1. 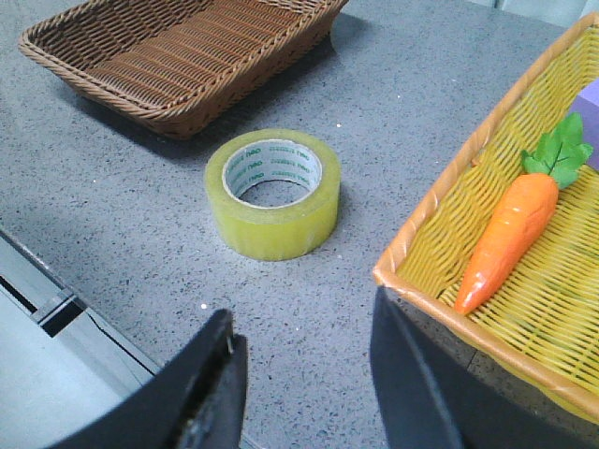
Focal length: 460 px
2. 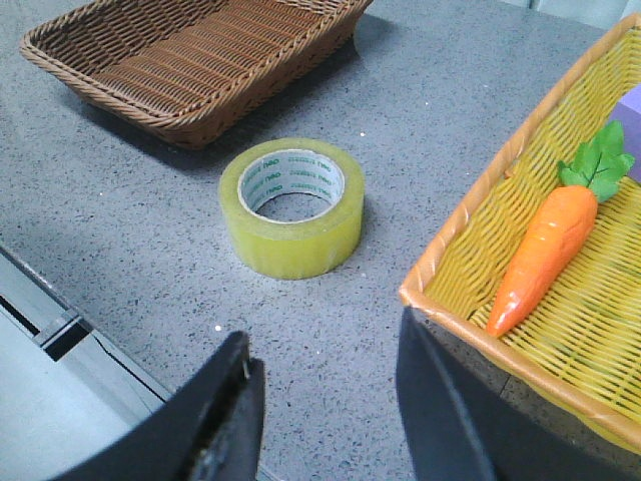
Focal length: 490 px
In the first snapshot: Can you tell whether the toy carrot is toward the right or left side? right
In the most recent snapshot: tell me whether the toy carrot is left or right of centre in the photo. right
